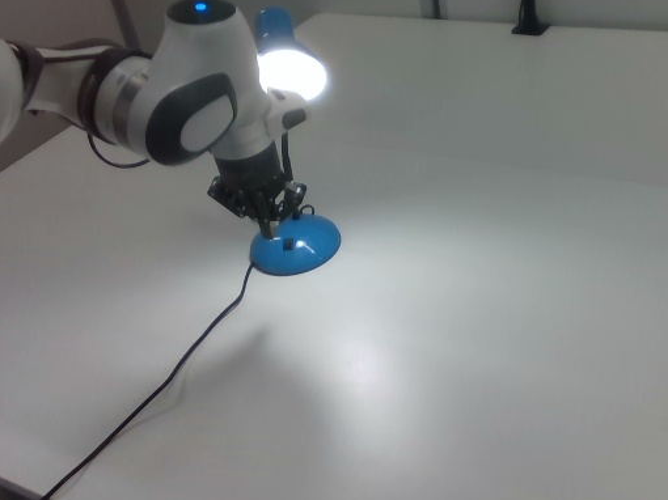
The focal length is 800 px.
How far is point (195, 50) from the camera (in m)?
0.80
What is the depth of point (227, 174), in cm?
95.5
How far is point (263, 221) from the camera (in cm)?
105.3
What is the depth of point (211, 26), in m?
0.80
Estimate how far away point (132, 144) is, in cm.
80.2
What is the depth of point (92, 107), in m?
0.81
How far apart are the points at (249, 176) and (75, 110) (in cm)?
21.0
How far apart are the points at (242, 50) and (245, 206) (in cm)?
25.1
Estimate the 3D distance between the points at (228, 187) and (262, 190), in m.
0.05
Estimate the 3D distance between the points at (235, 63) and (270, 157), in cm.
15.5
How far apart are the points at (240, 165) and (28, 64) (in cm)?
26.0
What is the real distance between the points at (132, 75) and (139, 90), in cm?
2.6
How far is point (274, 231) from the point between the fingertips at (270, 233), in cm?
1.9
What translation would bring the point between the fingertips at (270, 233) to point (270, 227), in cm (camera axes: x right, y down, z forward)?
0.4, -1.0, -2.3
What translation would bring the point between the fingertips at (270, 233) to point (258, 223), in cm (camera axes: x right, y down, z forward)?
-1.1, -1.5, -2.3
